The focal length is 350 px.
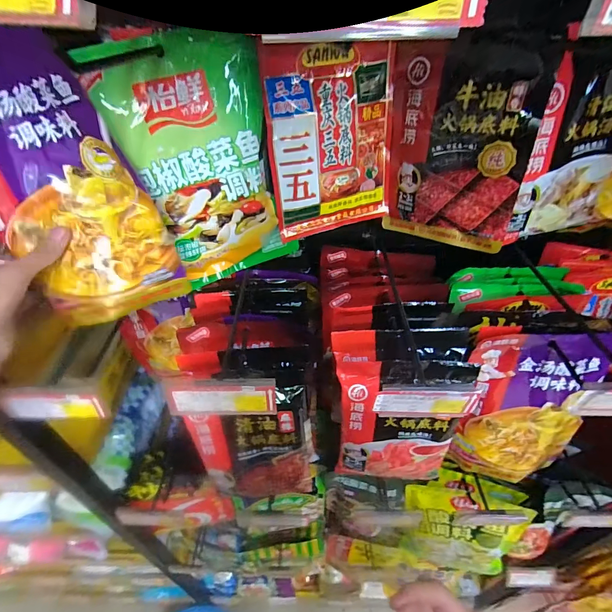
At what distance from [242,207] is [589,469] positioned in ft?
2.583

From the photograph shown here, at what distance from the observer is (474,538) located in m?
0.634

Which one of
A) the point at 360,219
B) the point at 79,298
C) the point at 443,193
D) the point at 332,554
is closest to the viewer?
the point at 79,298

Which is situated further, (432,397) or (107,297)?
(107,297)

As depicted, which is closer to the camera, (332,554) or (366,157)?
(366,157)

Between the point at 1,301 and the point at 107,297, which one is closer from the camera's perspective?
the point at 1,301

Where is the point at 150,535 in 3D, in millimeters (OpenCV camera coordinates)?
(-324, 476, 720)

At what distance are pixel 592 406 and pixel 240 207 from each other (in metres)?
0.397

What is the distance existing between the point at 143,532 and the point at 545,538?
0.804m

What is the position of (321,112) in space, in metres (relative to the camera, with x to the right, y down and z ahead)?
(0.017, -0.213, 0.380)

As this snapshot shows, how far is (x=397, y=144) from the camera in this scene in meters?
0.434

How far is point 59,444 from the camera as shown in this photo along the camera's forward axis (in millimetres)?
458

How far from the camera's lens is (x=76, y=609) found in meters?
0.912

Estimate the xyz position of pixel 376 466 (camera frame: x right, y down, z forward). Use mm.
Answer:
(97, 222, 481)

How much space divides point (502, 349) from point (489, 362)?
2.5cm

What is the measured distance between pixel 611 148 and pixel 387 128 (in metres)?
0.266

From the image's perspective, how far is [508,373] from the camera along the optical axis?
0.451 metres

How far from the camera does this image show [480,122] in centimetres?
36.4

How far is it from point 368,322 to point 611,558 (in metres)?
0.788

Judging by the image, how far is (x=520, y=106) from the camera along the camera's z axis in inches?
13.34

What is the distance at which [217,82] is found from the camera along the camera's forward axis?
1.073 ft

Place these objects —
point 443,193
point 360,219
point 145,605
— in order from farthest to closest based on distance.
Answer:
point 145,605 → point 360,219 → point 443,193

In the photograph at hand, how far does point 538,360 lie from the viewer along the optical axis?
437 mm
